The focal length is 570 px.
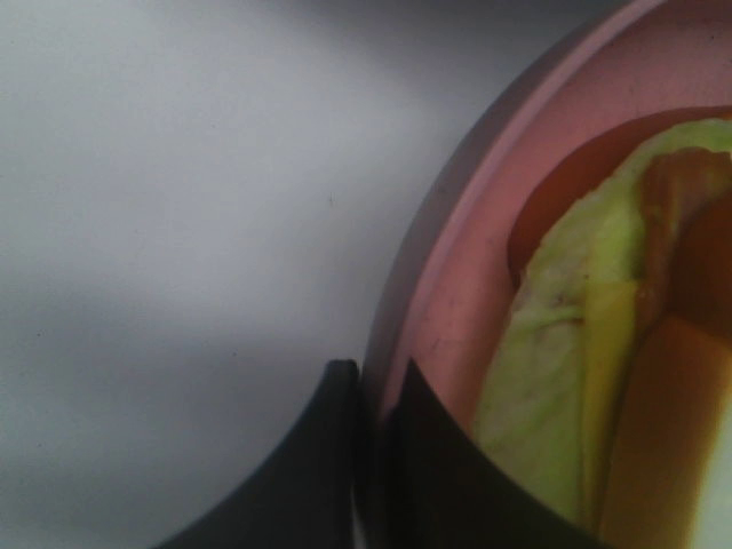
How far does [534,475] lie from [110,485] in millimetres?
178

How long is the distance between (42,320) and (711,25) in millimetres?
224

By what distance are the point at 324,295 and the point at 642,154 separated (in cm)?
15.5

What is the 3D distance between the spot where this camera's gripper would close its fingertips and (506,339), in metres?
0.033

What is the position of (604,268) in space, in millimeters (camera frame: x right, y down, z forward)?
(49, 3, 119)

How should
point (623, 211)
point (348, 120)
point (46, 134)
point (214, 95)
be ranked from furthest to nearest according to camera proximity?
1. point (348, 120)
2. point (214, 95)
3. point (46, 134)
4. point (623, 211)

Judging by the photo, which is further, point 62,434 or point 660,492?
point 62,434

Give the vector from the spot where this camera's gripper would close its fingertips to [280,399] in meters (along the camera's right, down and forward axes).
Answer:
(-0.038, 0.034, 0.131)

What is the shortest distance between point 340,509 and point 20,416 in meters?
0.191

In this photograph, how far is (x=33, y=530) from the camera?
0.716 feet

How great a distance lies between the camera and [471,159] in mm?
101

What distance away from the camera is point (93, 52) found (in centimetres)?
20.4

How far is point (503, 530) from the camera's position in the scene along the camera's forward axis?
0.062 m

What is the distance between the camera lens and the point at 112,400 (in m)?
0.223

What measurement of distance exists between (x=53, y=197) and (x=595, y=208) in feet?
0.592

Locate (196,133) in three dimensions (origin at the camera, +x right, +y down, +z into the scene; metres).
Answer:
(-0.066, -0.046, 0.222)

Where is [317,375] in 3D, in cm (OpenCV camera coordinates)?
(-2.2, 5.6, 25.7)

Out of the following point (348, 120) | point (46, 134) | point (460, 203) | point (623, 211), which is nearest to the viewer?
point (460, 203)

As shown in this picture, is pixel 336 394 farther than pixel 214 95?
No

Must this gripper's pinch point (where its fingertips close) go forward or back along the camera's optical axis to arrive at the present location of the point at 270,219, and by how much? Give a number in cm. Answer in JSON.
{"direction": "forward", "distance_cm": 11.7}

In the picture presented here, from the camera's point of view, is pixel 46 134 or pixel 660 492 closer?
pixel 660 492

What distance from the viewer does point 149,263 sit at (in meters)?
0.220

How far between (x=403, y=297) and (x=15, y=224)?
16.6cm

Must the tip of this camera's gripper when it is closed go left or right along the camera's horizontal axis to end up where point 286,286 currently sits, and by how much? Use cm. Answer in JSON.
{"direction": "left", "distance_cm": 3.4}

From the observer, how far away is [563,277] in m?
0.121

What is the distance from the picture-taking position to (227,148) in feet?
0.745

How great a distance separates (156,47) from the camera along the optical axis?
212 mm
